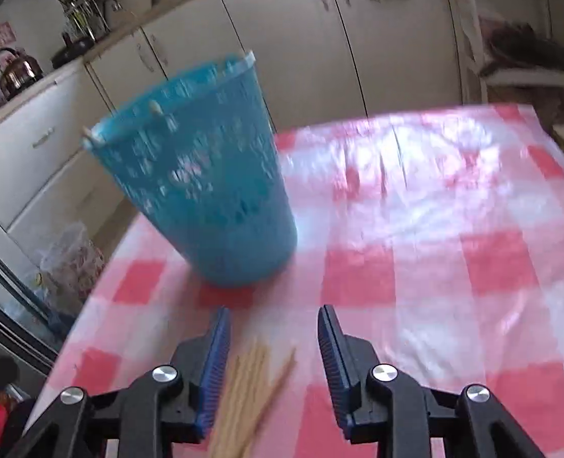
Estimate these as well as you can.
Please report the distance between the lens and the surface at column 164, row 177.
That's 17.3cm.
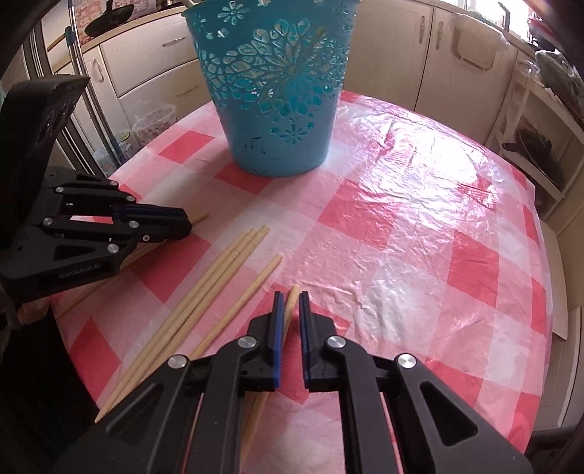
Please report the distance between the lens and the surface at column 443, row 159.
That's 21.1cm.
